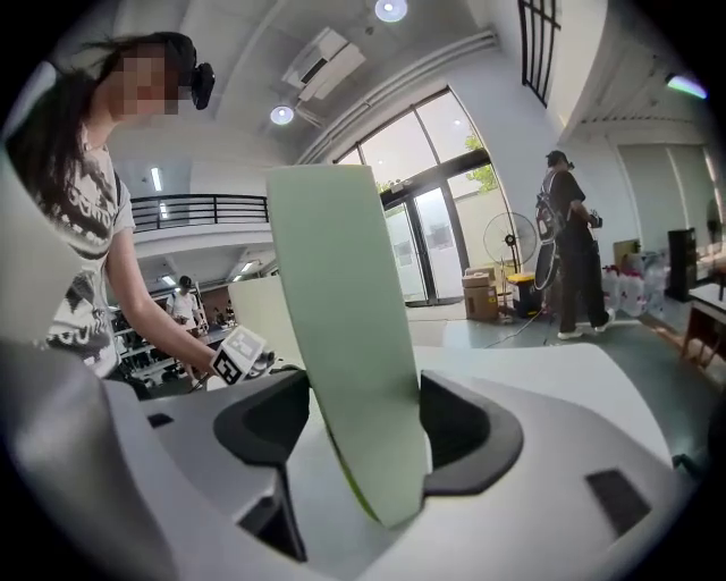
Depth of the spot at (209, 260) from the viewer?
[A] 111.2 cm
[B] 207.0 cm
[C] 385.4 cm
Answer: [C]
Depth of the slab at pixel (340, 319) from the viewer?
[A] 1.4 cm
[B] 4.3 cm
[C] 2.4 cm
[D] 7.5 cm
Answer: [D]
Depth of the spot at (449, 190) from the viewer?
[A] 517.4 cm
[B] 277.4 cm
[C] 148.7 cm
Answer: [B]
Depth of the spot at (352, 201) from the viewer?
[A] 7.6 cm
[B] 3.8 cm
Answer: [A]
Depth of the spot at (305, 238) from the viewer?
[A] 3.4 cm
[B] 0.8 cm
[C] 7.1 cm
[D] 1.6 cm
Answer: [C]
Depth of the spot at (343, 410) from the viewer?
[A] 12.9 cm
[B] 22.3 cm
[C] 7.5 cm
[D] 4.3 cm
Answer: [C]
